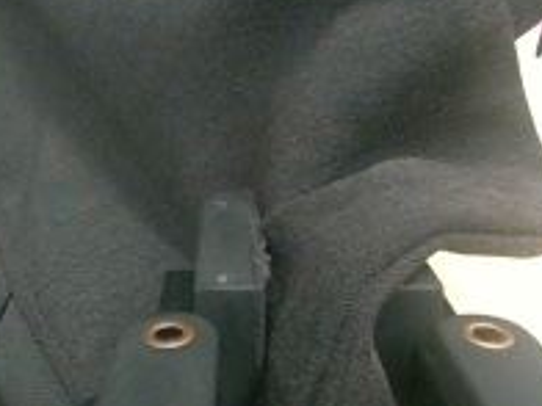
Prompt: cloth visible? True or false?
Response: True

